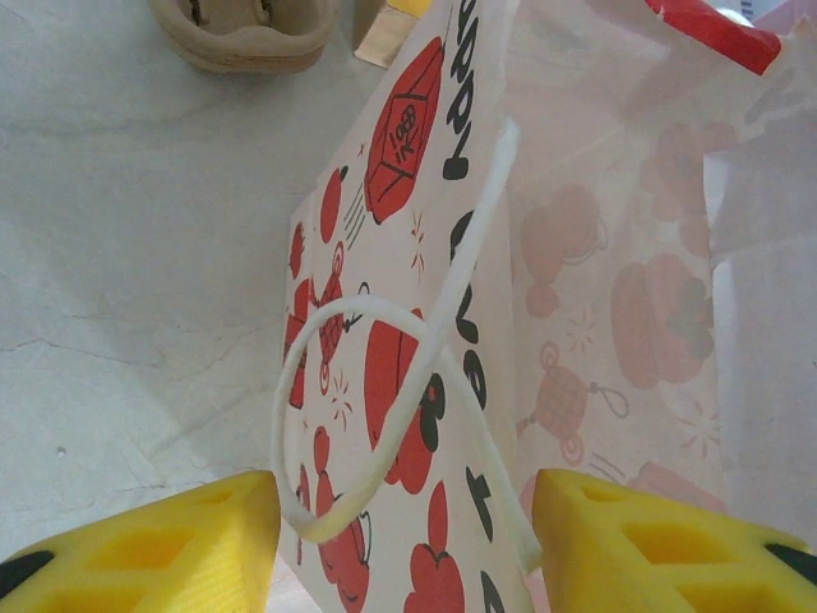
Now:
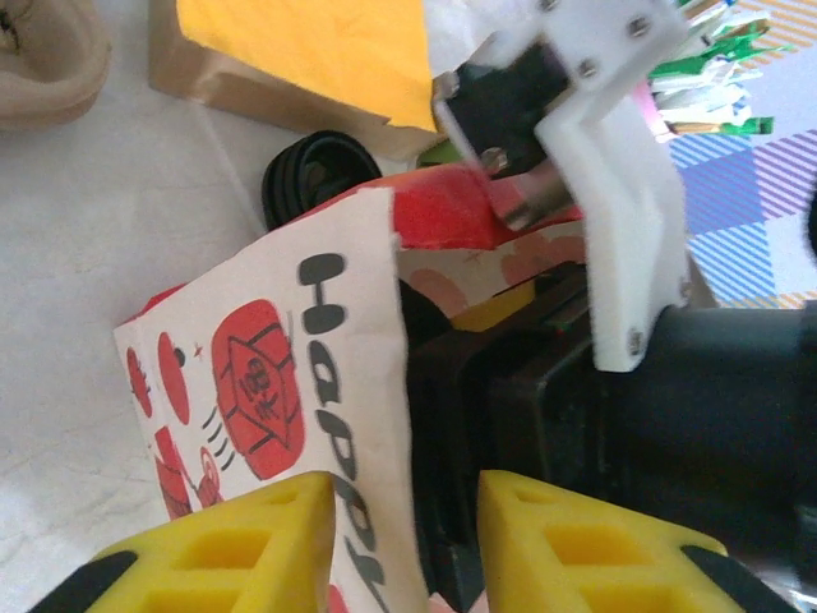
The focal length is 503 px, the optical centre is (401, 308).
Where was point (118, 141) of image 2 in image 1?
[328, 96]
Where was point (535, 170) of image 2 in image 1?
out of view
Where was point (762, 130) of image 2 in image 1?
out of view
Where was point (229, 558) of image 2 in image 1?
on the gripper
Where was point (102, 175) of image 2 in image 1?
[316, 121]
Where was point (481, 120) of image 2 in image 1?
out of view
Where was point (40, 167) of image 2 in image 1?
[275, 113]
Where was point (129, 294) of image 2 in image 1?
hidden
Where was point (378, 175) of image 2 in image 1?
hidden
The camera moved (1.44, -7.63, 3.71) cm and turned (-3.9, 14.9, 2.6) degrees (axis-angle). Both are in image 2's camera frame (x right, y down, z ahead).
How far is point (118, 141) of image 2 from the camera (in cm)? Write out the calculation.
Same point in image 1: (328, 96)
Lens distortion: small
Without the rotation = (328, 96) rotated by (3.9, -14.9, -2.6) degrees = (169, 42)
Disparity in y = 42 − 141 = -99 px
Pixels from centre = 42 − 308 = -266 px
Depth = (focal length × move down − pixels from centre × move ahead) ÷ disparity = (503 × (-7.63) − (-266) × 3.71) ÷ (-99) = (-3837.89 − (-986.86)) ÷ (-99) = -2851.03 ÷ (-99) = 28.8 cm
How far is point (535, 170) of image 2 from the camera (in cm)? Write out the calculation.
Same point in image 1: out of view, so can't triangulate
Estimated depth ≈ 10.6 cm
